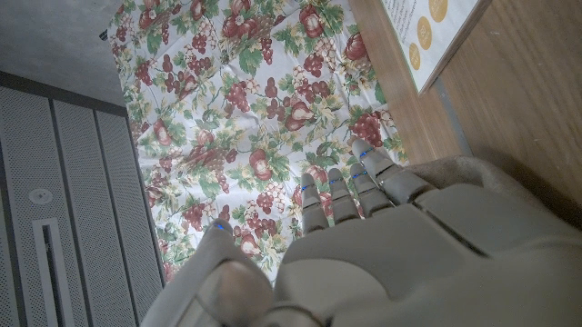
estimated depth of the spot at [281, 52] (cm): 59
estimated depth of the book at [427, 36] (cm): 21
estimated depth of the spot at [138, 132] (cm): 71
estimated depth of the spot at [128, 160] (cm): 131
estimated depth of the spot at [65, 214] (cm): 98
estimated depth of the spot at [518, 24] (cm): 13
